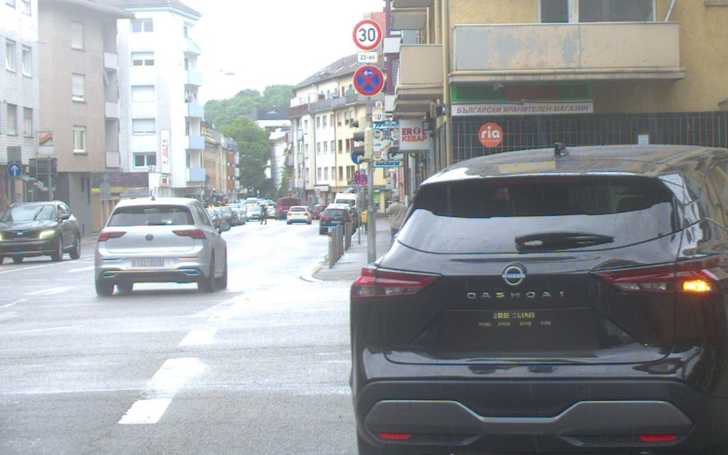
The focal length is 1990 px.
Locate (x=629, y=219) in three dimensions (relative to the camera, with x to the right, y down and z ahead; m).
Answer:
(1.08, -0.03, 8.13)

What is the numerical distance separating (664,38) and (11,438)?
2817 cm

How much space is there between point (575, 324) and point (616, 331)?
0.19 meters

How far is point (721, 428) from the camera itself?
25.7 ft

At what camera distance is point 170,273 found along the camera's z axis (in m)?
28.7

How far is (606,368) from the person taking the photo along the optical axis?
26.3 ft

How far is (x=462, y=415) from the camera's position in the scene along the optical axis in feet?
27.0

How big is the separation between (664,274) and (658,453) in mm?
712

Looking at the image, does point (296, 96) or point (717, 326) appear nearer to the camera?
point (717, 326)

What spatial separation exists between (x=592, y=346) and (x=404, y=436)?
0.86 metres

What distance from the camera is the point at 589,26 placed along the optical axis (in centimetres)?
3812

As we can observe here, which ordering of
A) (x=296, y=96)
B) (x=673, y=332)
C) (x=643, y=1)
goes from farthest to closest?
(x=643, y=1) → (x=296, y=96) → (x=673, y=332)

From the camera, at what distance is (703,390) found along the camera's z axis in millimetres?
7980

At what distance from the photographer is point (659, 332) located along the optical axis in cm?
799

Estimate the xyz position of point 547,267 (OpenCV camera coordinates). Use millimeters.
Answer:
(750, 161, 8126)

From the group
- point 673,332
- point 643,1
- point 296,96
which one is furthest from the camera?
point 643,1

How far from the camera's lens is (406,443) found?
327 inches

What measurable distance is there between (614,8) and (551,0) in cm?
136

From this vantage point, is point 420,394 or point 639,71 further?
point 639,71

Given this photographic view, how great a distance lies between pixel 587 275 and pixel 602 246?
13 centimetres

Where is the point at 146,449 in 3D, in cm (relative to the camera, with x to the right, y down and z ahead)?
(-120, 122, 1107)

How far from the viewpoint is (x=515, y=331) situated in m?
8.09

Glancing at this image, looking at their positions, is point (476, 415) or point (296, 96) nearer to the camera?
point (476, 415)
